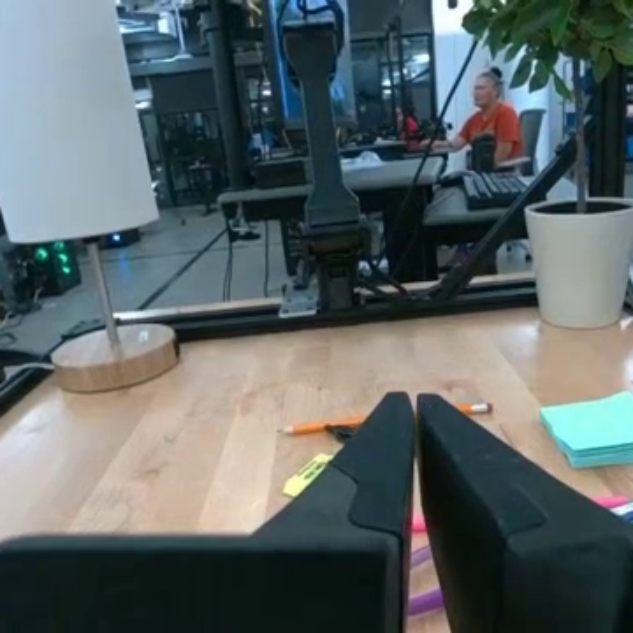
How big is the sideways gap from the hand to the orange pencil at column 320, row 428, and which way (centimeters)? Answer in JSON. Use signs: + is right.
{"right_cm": -4.8}
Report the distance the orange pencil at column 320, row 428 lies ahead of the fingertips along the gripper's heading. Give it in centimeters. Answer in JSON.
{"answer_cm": 33.9}
